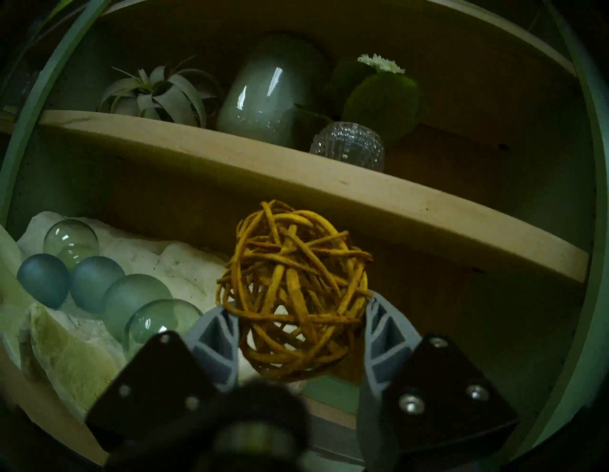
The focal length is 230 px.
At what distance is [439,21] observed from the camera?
21.8cm

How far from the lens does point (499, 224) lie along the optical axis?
6.58 inches

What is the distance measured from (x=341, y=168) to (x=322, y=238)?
108 millimetres

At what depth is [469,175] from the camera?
0.425m

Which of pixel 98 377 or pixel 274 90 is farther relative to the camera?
pixel 274 90

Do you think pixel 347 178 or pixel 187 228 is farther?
pixel 187 228

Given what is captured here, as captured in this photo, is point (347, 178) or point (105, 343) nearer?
point (347, 178)

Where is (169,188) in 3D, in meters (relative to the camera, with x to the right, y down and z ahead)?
(-0.314, -0.109, 0.533)

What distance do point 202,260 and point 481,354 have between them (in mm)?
473

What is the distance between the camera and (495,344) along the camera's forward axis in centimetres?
28.7

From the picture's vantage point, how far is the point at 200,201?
0.517 m

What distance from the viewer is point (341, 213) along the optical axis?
0.289m

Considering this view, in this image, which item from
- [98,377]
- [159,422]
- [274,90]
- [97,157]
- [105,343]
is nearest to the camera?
[159,422]

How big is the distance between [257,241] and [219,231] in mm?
425

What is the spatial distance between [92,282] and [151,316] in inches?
6.92

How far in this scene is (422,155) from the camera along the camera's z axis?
0.445 m

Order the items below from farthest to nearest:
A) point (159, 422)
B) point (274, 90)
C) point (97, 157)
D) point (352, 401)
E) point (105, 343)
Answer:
point (97, 157)
point (352, 401)
point (274, 90)
point (105, 343)
point (159, 422)

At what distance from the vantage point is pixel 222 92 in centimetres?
37.6

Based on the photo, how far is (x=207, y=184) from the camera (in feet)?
1.696

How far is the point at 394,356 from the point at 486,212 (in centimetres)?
16.6

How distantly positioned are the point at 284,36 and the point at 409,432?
44.9cm

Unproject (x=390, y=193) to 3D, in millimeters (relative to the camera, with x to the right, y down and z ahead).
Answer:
(73, -34, 185)

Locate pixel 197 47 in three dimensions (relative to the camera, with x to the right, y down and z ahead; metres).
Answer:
(-0.204, -0.370, 0.396)
